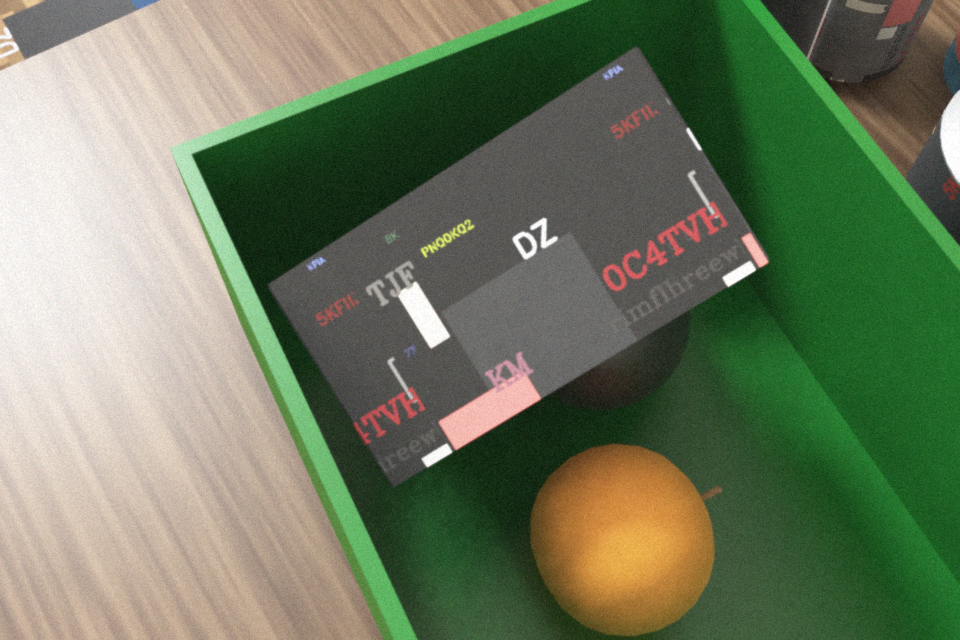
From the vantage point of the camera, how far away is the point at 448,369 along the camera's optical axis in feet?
1.088

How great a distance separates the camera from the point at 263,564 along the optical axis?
1.365 feet

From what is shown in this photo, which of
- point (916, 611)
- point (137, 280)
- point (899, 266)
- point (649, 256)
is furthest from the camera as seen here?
point (137, 280)

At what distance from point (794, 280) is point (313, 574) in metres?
0.211

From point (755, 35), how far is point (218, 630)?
0.281m

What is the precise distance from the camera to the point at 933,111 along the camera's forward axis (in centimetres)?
51.3

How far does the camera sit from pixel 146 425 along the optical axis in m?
0.441

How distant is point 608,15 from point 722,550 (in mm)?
197

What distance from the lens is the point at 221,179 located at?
372 millimetres

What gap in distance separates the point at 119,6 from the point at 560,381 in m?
1.292

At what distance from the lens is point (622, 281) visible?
1.059ft

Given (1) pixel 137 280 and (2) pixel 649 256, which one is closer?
(2) pixel 649 256

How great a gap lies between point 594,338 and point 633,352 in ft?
0.230

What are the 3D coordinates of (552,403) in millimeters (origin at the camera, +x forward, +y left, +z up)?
(443, -28, -33)

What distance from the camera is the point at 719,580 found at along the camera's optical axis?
411 millimetres

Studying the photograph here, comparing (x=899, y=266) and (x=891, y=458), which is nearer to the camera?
(x=899, y=266)

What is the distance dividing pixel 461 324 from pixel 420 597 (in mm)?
126

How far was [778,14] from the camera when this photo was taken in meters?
0.415

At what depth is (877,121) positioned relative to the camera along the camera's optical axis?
0.510m

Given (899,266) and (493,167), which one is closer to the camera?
(493,167)

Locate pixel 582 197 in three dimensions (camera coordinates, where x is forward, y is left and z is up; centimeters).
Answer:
(32.2, -2.9, 3.5)

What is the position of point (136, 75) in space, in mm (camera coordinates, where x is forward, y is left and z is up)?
(522, 158, 113)

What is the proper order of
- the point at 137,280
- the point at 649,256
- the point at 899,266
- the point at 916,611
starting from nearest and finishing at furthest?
1. the point at 649,256
2. the point at 899,266
3. the point at 916,611
4. the point at 137,280
